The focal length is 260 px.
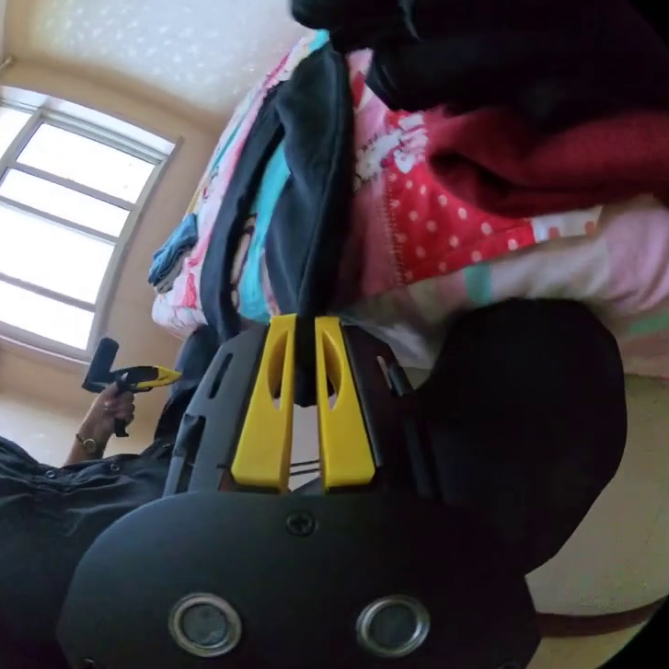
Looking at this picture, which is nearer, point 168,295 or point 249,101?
point 168,295

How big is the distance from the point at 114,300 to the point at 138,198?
0.98 m

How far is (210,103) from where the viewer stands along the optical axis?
165.3 cm

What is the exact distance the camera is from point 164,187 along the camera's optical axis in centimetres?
177.2

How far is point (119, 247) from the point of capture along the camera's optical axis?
161.4cm

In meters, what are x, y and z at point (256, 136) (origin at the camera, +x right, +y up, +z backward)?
(-0.251, 0.684, -0.710)

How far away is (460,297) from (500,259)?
4.7 centimetres

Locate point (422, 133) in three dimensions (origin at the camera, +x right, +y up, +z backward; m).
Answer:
(0.100, 0.208, -0.218)

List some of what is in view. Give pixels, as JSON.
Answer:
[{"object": "black pants", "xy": [309, 178]}, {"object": "dark red cloth", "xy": [576, 159]}, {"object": "window", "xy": [33, 233]}]

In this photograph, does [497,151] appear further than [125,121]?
No

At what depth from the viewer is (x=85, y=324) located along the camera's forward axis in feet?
4.96

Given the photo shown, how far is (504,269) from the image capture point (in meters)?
0.17

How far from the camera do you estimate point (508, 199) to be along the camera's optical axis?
132 millimetres

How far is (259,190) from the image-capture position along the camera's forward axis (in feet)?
1.84

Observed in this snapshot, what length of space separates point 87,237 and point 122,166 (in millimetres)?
821

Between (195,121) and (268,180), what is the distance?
8.292 ft

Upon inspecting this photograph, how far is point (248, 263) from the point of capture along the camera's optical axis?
1.530 ft

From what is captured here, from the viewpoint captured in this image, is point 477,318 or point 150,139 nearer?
point 477,318
